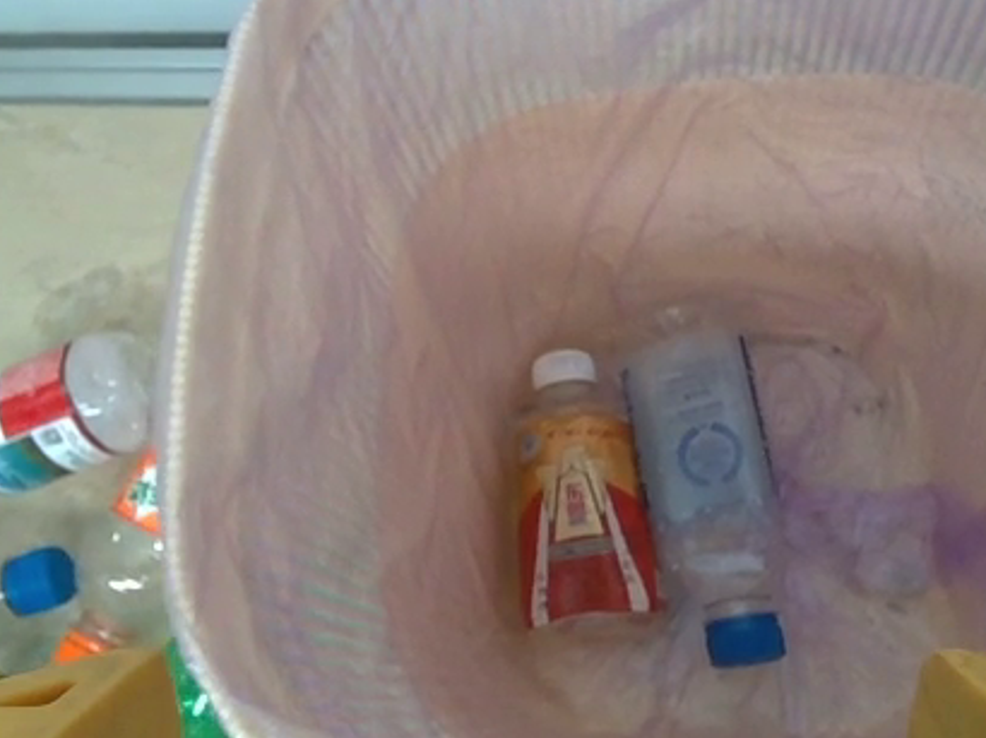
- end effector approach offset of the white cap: 0.330 metres
